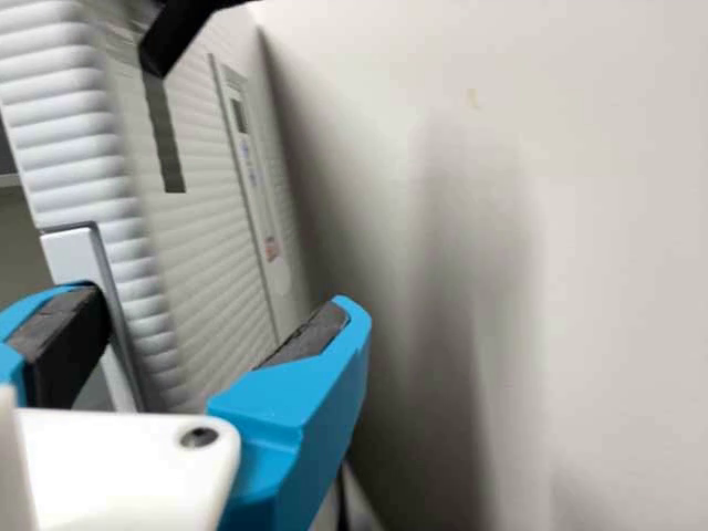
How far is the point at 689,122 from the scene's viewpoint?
25.9 cm

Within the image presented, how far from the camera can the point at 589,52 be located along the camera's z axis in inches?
10.55

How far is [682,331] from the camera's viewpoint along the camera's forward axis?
28.4 cm

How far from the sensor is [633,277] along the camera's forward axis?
287 millimetres

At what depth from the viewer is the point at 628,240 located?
283 mm

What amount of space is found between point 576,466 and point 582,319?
10.2 cm

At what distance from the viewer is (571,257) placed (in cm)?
29.6

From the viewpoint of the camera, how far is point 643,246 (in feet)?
0.922

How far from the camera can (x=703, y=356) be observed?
11.12 inches

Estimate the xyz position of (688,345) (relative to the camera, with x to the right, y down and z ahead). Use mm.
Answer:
(190, 46, 284)

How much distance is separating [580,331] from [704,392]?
7.3 centimetres

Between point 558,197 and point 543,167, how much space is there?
1.9cm

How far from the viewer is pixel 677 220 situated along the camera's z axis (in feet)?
0.892

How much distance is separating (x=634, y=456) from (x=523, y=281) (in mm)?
128

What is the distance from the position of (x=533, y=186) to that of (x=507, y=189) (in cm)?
1.5

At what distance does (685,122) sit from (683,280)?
0.085m

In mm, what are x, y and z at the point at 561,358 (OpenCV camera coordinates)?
(130, 59, 313)

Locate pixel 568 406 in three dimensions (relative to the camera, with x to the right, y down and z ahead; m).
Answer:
(0.136, 0.090, 0.319)
